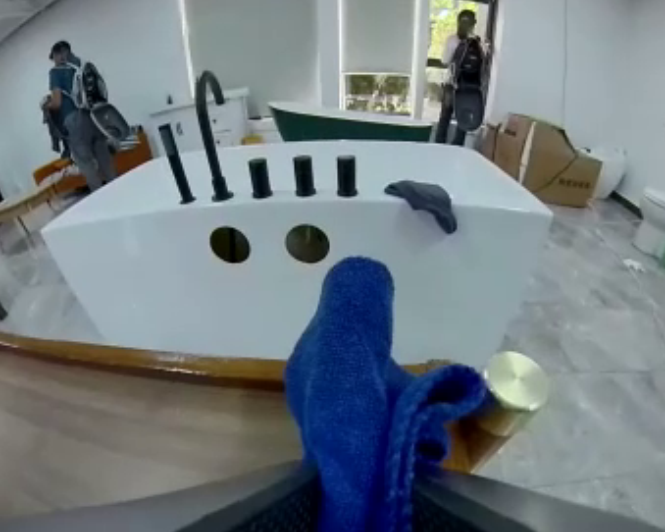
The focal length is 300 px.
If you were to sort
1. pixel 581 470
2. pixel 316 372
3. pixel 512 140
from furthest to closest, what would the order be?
pixel 512 140 → pixel 581 470 → pixel 316 372

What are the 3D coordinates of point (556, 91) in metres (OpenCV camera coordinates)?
(2.479, -2.126, 2.753)

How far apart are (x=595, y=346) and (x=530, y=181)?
1.786 metres

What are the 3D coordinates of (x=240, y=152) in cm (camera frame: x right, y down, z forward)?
(-37.4, -46.7, 119.1)

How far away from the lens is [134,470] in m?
0.111

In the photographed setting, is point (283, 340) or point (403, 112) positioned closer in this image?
point (283, 340)

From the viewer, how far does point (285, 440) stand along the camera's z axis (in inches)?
4.78

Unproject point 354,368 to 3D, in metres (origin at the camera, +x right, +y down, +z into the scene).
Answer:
(0.007, 0.034, 0.096)

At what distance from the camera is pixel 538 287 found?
129.3 centimetres

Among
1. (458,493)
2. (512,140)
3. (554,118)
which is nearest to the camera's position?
(458,493)

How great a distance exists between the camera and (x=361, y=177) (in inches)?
31.59

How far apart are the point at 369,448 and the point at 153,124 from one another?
401.1cm

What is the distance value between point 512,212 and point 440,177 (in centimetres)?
23.9

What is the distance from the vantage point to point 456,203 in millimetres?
643

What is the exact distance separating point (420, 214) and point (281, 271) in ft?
1.257

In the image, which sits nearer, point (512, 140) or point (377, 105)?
point (512, 140)

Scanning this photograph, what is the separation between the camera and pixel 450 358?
0.902m

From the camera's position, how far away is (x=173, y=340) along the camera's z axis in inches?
38.60

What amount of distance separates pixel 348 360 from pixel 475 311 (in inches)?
31.55

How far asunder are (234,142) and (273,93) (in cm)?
80.9

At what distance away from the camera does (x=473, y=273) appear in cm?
72.0

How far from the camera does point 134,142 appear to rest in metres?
3.319

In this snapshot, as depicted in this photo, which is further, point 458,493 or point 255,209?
point 255,209
